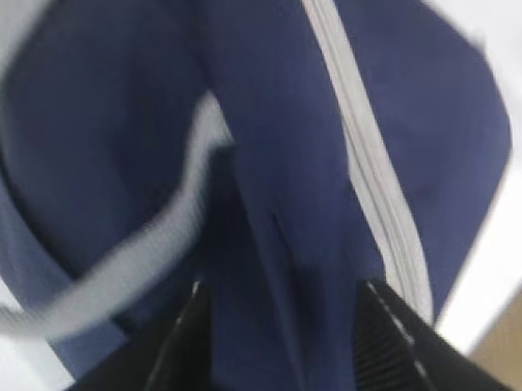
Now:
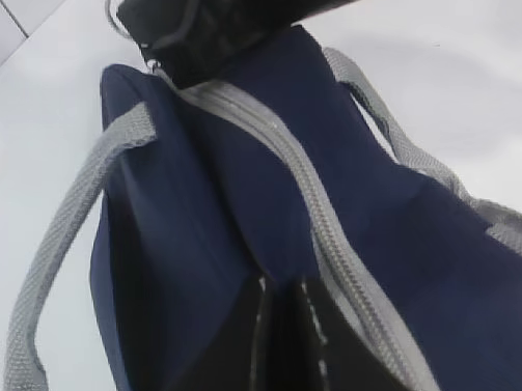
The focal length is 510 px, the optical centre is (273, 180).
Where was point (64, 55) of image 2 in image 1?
out of view
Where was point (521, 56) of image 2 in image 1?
out of view
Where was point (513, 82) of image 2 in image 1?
[519, 90]
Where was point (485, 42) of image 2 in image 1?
[506, 40]
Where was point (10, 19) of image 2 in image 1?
out of view
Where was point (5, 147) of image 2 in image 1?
out of view
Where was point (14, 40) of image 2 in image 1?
out of view
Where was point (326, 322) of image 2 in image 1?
on the gripper
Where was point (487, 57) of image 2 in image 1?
[502, 56]
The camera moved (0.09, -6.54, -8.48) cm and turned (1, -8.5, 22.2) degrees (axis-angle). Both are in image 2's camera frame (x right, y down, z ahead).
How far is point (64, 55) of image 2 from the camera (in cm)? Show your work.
Same point in image 1: out of view, so can't triangulate
Estimated depth ≈ 57.8 cm
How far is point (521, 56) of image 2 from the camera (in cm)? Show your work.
Same point in image 1: out of view, so can't triangulate
Estimated depth ≈ 53.1 cm
